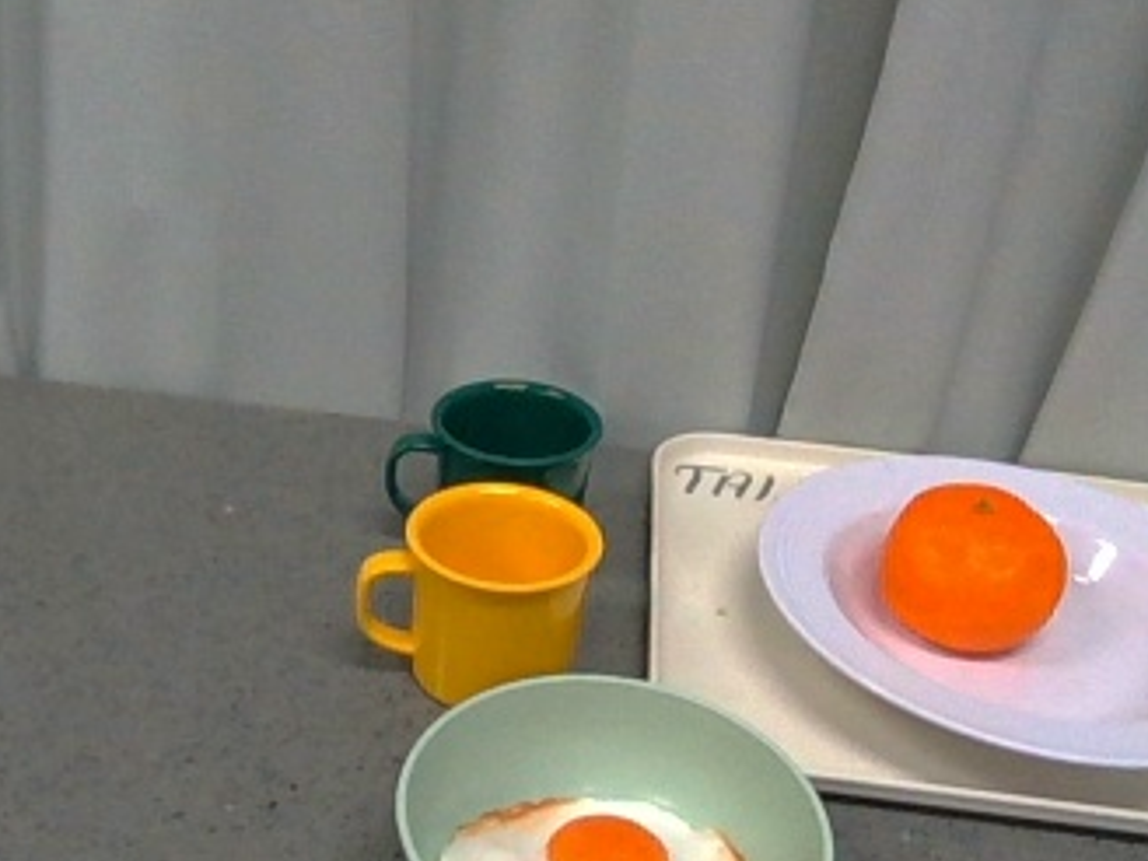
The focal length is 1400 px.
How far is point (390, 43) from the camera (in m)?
0.66
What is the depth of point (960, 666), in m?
0.60
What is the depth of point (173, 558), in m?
0.65
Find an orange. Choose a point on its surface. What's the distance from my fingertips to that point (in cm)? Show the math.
Where the fingertips would meet: pixel (562, 855), depth ≈ 10.2 cm
Orange: pixel (971, 554), depth ≈ 57.5 cm
Forward = object depth - fingertip depth = 57.5 - 10.2 = 47.3 cm
Right of the fingertips ≈ 21.7 cm
Down from the fingertips ≈ -3.8 cm
Straight-line distance = sqrt(forward^2 + right^2 + down^2) = sqrt(47.3^2 + 21.7^2 + (-3.8)^2) = 52.2 cm
